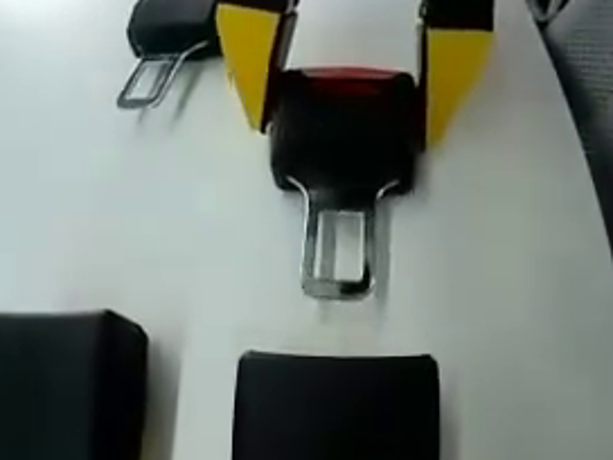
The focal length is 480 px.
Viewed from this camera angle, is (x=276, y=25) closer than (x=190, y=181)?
Yes

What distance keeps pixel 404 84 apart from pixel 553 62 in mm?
109

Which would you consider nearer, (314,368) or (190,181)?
(314,368)

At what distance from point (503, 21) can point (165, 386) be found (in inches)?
8.47

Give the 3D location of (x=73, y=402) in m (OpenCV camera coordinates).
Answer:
(-0.058, 0.041, 0.103)

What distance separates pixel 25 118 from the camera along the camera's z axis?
19.1 cm

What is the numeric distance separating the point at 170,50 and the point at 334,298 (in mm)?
131

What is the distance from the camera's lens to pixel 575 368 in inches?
4.94

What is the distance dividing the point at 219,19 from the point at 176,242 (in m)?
0.073

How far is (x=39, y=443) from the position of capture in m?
0.098

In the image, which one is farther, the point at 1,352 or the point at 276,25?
the point at 276,25

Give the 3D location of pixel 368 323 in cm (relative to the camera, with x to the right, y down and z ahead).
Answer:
(1.8, 2.7, 13.7)

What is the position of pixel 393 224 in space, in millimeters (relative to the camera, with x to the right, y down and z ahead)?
(28, -2, 153)

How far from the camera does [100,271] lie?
150mm

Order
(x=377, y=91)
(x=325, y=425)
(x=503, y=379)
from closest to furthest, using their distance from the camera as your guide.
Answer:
(x=325, y=425), (x=503, y=379), (x=377, y=91)

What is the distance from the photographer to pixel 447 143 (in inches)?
6.61

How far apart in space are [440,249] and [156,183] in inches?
3.96

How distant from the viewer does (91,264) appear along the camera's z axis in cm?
15.1

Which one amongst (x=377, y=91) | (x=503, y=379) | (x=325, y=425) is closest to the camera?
(x=325, y=425)

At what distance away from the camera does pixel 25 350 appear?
0.107 meters

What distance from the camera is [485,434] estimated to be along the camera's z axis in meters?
0.119

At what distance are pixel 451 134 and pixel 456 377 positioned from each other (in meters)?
0.090

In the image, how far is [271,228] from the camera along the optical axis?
0.154 meters
